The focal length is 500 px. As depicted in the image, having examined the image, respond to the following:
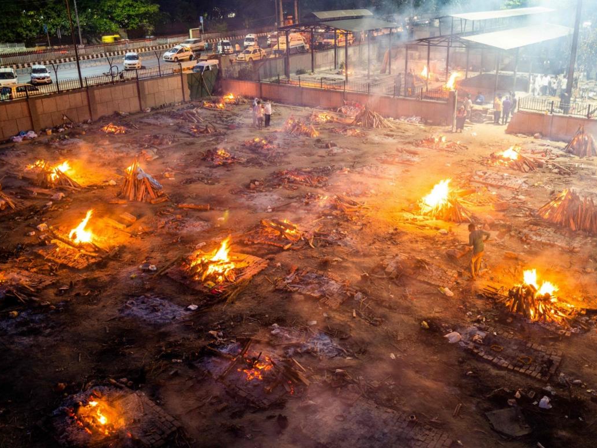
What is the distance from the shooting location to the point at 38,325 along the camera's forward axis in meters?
10.7

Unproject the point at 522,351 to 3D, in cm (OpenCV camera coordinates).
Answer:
(428, 243, 952)

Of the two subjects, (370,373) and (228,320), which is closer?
(370,373)

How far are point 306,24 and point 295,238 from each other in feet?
83.8

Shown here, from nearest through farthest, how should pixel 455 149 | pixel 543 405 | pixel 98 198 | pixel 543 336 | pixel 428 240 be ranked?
pixel 543 405, pixel 543 336, pixel 428 240, pixel 98 198, pixel 455 149

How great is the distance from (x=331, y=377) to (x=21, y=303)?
7404 millimetres

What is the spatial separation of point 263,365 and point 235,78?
29626mm

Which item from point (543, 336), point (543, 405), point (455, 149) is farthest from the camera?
point (455, 149)

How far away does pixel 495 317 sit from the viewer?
34.9 ft

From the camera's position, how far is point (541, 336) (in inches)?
393

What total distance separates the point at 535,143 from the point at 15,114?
24897 millimetres

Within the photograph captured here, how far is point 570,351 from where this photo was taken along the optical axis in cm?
950

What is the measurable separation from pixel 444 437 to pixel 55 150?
21577mm

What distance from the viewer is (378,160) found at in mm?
21080

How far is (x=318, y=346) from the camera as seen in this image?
31.8 feet

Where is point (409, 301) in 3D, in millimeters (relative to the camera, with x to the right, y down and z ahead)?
(2500, 1749, 11282)

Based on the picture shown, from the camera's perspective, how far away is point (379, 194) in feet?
56.8

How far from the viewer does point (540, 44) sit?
3933cm

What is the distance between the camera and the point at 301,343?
9751mm

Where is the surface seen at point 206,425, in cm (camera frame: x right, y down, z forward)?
(-144, 314, 788)

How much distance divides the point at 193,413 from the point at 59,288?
5.88 m

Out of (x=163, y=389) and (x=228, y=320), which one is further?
(x=228, y=320)

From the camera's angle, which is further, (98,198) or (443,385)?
(98,198)
